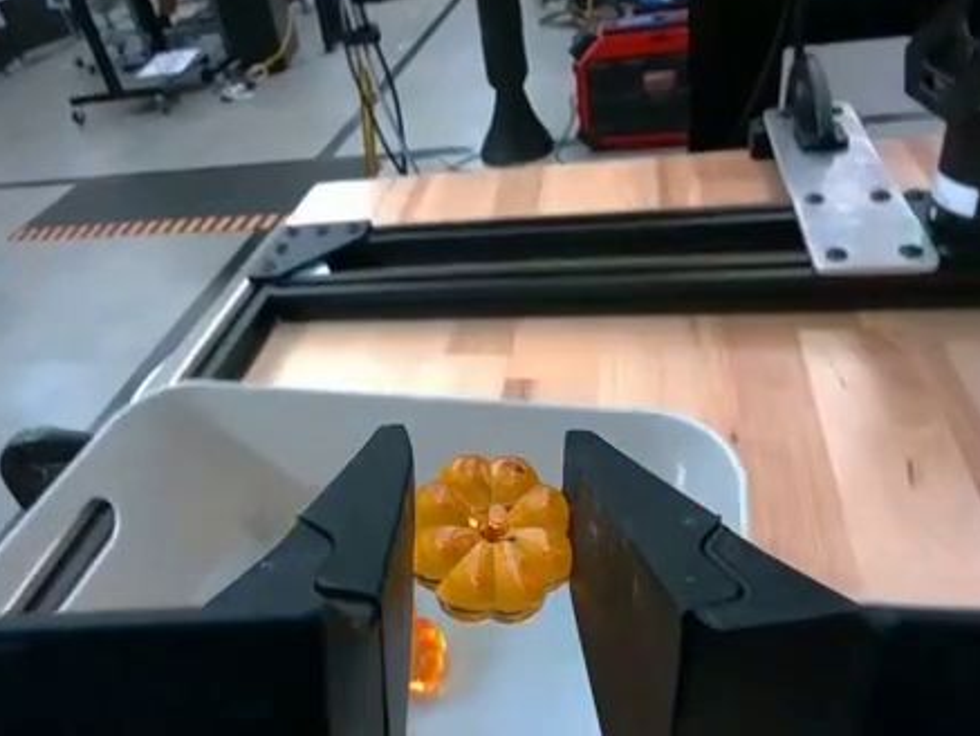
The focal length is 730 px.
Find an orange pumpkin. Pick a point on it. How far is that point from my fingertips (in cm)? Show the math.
Where the fingertips would meet: pixel (491, 466), depth ≈ 11.0 cm
Orange pumpkin: pixel (494, 548), depth ≈ 9.4 cm
Forward = object depth − fingertip depth = 9.4 − 11.0 = -1.6 cm
Right of the fingertips ≈ -0.1 cm
Down from the fingertips ≈ 0.8 cm
Distance = √(forward² + right² + down²) = √((-1.6)² + (-0.1)² + 0.8²) = 1.8 cm
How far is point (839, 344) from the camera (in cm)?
31.5
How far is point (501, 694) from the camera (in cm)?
22.0
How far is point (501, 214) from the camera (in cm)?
44.8
